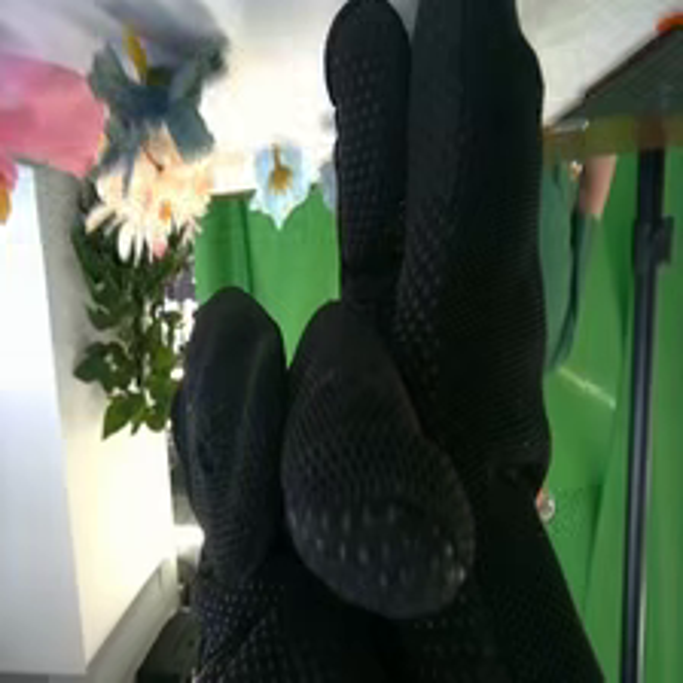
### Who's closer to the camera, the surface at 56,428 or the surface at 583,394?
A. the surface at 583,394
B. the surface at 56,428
A. the surface at 583,394

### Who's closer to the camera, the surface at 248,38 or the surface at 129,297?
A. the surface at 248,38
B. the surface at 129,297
A. the surface at 248,38

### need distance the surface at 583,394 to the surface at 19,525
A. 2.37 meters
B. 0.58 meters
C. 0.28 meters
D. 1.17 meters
A. 2.37 meters

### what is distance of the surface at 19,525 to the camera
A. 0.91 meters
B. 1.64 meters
B. 1.64 meters

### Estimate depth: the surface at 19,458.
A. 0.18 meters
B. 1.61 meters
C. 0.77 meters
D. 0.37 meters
B. 1.61 meters

